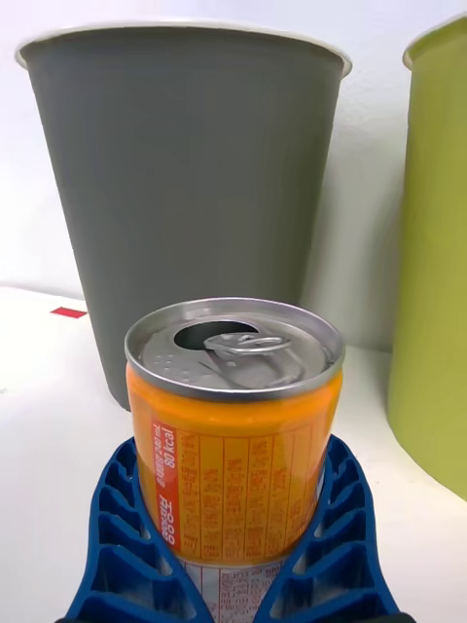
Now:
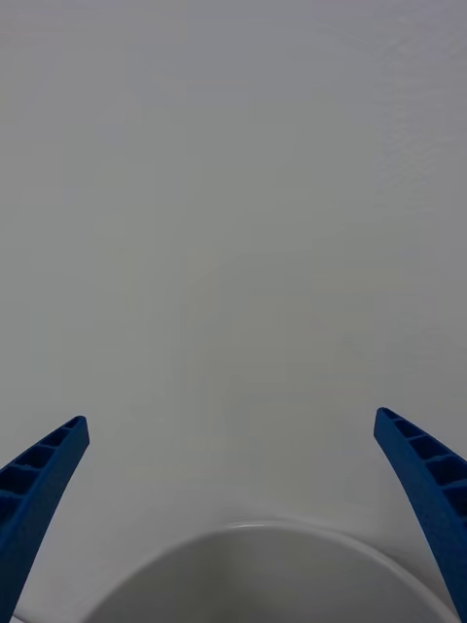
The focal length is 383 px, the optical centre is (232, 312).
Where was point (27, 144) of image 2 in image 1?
out of view
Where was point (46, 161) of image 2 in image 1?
out of view
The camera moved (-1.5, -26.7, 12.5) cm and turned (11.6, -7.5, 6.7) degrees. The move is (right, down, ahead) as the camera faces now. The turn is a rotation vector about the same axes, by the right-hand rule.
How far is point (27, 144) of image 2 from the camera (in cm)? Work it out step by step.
Match in image 1: out of view, so can't triangulate
Depth ≈ 29.6 cm
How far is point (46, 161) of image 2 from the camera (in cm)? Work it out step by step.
Match in image 1: out of view, so can't triangulate
Depth ≈ 29.1 cm
